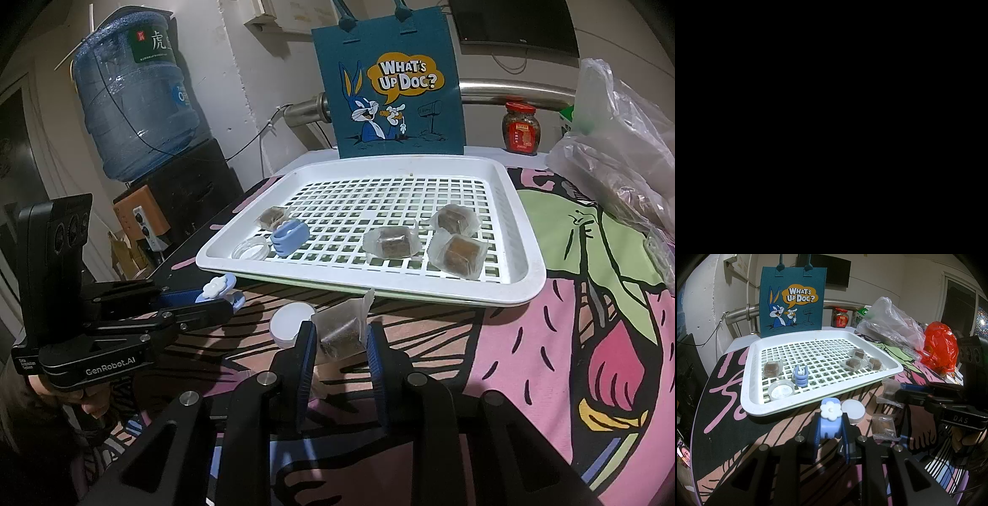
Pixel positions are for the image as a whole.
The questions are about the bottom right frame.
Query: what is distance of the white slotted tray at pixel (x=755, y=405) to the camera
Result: 12 cm
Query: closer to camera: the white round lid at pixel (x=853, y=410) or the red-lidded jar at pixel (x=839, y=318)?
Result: the white round lid
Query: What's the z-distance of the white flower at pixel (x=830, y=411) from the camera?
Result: 11 cm
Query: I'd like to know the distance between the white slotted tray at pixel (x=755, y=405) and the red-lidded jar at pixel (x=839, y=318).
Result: 54 cm
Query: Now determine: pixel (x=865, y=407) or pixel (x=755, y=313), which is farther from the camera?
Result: pixel (x=755, y=313)
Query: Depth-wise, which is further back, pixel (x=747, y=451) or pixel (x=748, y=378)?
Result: pixel (x=748, y=378)
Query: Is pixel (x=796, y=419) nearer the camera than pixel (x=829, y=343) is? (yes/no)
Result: yes
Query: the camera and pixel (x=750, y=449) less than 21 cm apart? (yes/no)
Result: yes
